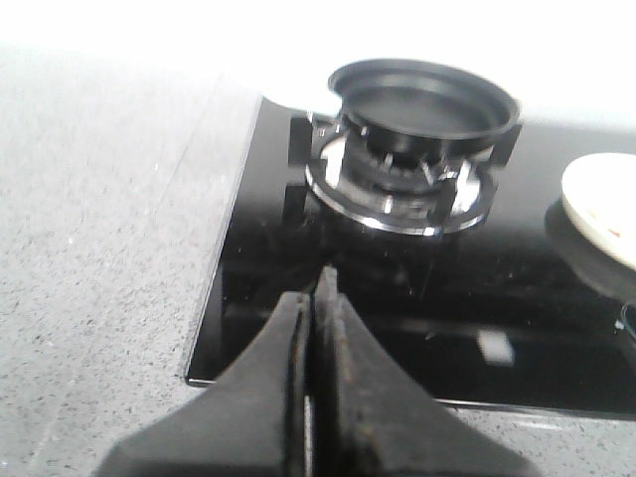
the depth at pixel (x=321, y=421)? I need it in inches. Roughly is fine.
3 in.
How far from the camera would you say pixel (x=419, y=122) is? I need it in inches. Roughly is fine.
17 in.
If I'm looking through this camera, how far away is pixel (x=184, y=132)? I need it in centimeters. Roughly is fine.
51 cm.
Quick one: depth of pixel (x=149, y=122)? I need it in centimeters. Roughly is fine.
52 cm.
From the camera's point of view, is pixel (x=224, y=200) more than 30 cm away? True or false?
True.
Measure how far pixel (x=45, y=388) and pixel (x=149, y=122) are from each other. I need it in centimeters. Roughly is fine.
32 cm.
